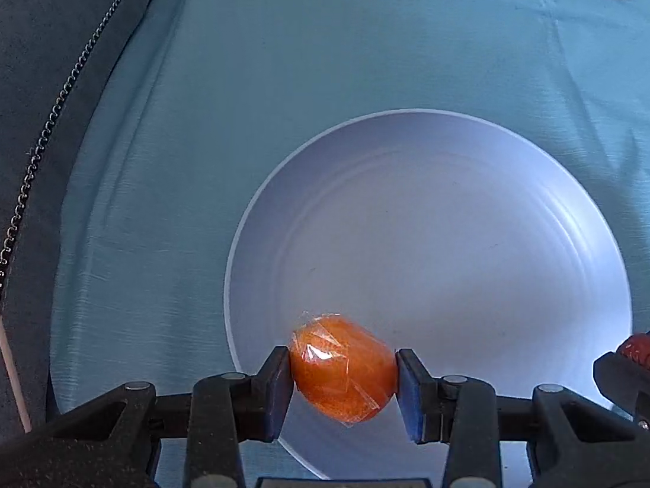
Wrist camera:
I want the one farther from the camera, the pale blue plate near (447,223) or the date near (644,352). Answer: pale blue plate
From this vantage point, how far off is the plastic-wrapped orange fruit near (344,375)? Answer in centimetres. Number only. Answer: 13.1
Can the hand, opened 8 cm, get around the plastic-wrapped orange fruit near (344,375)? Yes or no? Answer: Yes
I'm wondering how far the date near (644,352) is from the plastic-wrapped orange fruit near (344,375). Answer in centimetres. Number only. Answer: 11.2
